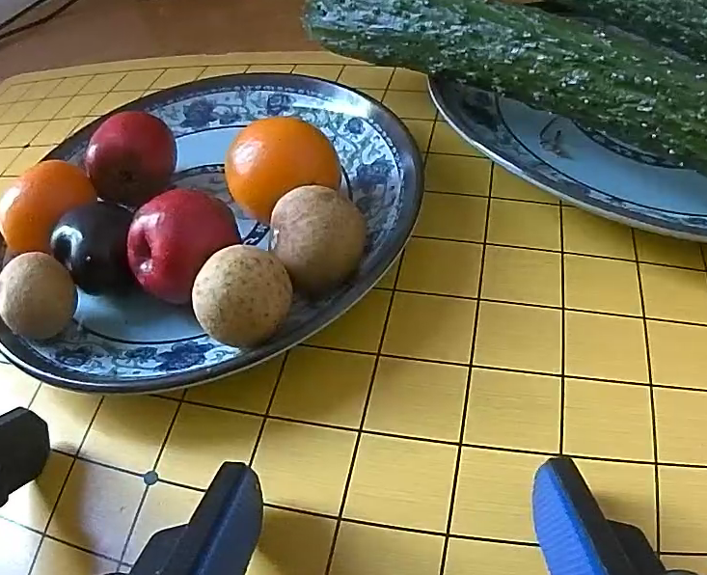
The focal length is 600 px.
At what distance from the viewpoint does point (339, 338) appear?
156mm

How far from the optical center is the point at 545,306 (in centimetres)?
15.7

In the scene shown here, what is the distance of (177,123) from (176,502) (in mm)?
155

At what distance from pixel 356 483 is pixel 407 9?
151 mm

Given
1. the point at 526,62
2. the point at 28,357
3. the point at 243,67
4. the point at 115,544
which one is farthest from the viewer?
the point at 243,67

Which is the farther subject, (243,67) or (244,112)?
(243,67)

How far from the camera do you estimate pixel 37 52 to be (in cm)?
35.2

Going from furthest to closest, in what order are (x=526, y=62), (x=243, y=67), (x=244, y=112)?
(x=243, y=67), (x=244, y=112), (x=526, y=62)

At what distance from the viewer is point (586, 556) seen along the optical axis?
7.8cm

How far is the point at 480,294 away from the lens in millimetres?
162

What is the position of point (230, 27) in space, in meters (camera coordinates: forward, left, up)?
(0.321, 0.074, 0.152)

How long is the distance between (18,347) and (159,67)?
19.2 centimetres

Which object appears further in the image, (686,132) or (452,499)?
(686,132)

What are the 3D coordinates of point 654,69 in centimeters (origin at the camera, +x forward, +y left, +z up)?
(14.5, -8.4, 6.3)

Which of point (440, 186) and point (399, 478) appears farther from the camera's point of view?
point (440, 186)

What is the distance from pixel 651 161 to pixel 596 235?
45 mm

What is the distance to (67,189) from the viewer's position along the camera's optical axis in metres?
0.168

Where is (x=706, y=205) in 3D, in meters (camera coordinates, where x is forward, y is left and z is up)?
(0.171, -0.116, 0.029)

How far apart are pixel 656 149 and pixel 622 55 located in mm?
30

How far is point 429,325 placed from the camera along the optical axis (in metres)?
0.156

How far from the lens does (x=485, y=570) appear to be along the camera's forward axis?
11.1 cm

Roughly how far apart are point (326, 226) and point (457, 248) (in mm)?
49

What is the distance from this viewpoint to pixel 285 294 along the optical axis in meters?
0.135
